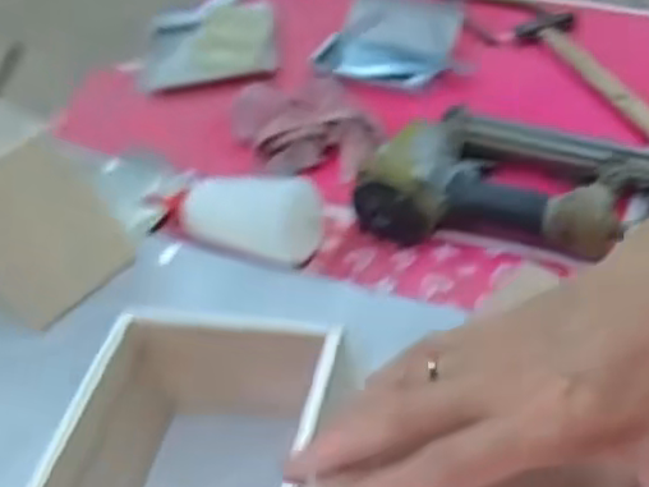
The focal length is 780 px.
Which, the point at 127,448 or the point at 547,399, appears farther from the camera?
the point at 127,448

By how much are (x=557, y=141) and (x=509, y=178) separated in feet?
0.18

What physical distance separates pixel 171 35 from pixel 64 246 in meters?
0.41

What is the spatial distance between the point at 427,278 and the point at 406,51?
325 mm

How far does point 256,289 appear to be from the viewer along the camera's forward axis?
0.58 meters

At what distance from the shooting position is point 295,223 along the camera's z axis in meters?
0.62

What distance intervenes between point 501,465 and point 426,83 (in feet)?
1.84

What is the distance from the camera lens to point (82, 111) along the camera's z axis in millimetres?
832

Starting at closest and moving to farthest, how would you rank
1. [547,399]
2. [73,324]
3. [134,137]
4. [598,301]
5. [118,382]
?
[547,399]
[598,301]
[118,382]
[73,324]
[134,137]

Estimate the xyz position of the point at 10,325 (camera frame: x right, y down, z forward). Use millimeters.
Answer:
(-202, 56, 593)

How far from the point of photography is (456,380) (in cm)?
30.4

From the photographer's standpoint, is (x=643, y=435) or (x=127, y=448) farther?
(x=127, y=448)

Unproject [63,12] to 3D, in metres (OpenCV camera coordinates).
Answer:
(-0.298, -0.276, 1.061)

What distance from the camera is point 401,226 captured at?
0.61m

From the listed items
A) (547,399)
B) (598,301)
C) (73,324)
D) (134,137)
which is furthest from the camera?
(134,137)

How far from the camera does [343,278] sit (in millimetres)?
604

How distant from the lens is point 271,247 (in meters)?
0.62

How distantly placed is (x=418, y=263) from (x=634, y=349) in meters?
0.33

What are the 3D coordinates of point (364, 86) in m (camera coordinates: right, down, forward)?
(0.044, -0.154, 0.792)

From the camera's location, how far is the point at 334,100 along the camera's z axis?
78.3 cm

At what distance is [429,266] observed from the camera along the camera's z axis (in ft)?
1.98

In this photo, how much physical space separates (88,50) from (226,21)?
0.967ft
